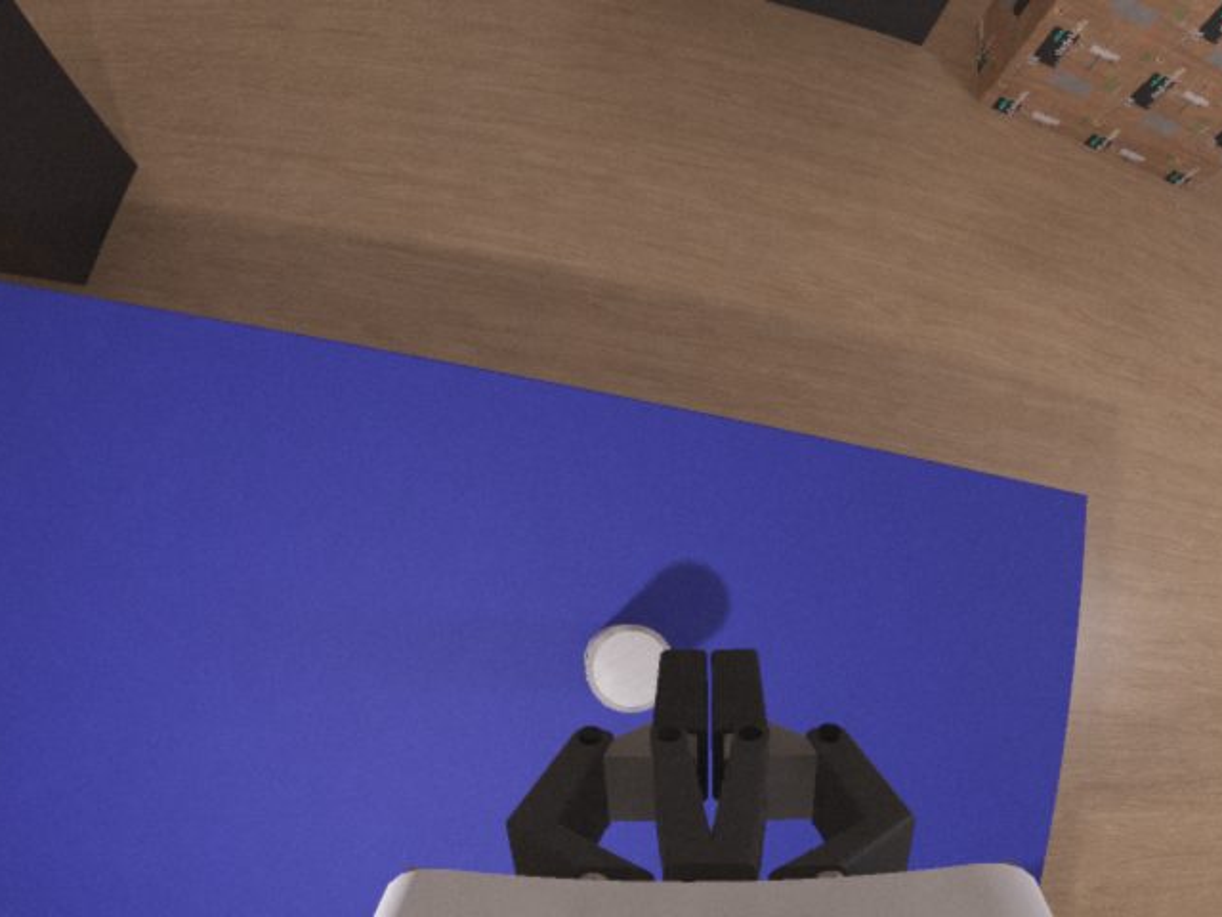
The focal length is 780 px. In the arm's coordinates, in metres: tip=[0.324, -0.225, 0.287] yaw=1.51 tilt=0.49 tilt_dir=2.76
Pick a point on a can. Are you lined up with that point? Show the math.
Can: at (625, 665)
Spot straight below the gripper: (630, 651)
Gap right in the picture ≈ -0.004 m
Gap up in the picture ≈ -0.008 m
Picture right, in the arm's axes = (cos(yaw), sin(yaw)) = (cos(1.51), sin(1.51)) = (0.061, 0.998)
Picture up, in the arm's axes = (-sin(yaw), cos(yaw)) = (-0.998, 0.061)
Move = gap right × picture right + gap up × picture up = -0.004 × (0.061, 0.998) + (-0.008) × (-0.998, 0.061) = (0.008, -0.004) m
New position = tip + move = (0.324, -0.225) + (0.008, -0.004) = (0.332, -0.229) m
Distance to move = √(0.008² + (-0.004)²) = 0.009 m
Lined up (within 0.02 m)? 0.009 < 0.02, so yes
